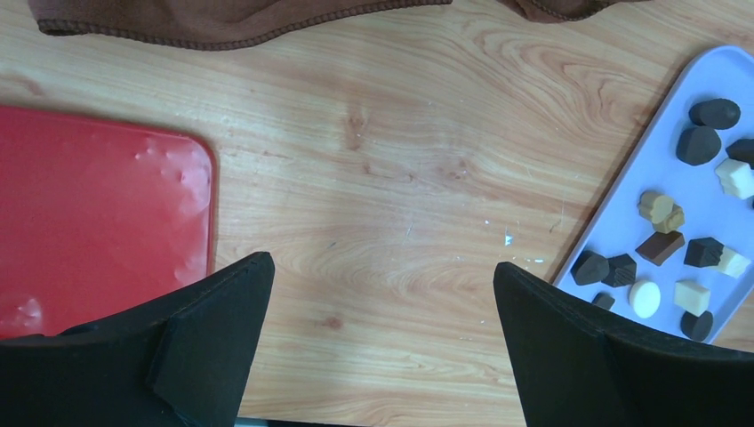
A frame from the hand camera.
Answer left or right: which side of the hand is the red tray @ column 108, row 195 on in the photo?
Left.
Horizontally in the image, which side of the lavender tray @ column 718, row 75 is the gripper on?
Left.
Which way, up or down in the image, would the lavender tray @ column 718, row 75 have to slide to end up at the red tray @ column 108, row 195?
Down.
